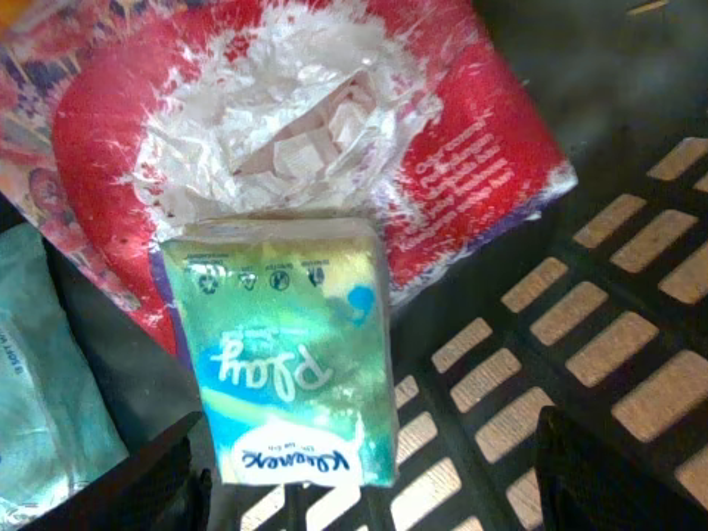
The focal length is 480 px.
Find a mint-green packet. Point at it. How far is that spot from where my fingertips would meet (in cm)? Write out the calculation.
Where the fingertips would meet: at (372, 436), depth ≈ 9.5 cm
Mint-green packet: at (279, 282), depth ≈ 10.6 cm
Forward = object depth − fingertip depth = 10.6 − 9.5 = 1.1 cm
Right of the fingertips ≈ -2.1 cm
Down from the fingertips ≈ -3.0 cm
Straight-line distance = √(forward² + right² + down²) = √(1.1² + (-2.1)² + (-3.0)²) = 3.8 cm
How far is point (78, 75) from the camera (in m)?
0.122
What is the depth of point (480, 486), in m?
0.138
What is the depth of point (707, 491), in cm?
9.9
